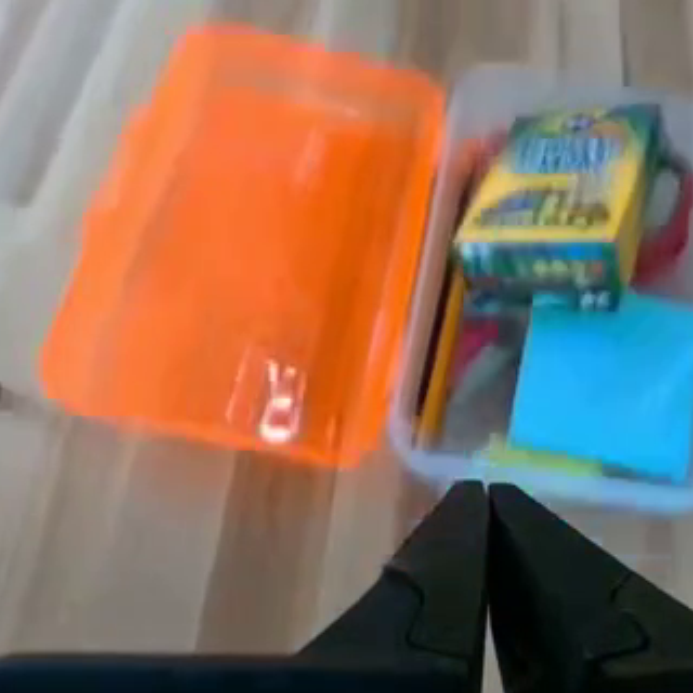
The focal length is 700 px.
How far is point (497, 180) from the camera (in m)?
0.325
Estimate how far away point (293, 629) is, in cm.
27.3
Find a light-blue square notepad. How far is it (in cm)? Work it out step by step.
Location: (607, 388)
Edges: (596, 463), (629, 295)
Apparent span = √((629 - 596)² + (463 - 295)²) = 171 px
True span ≈ 7.6 cm
Depth = focal length · true span / apparent span = 700 · 7.6 / 171 = 31.1 cm
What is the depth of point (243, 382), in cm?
31.9
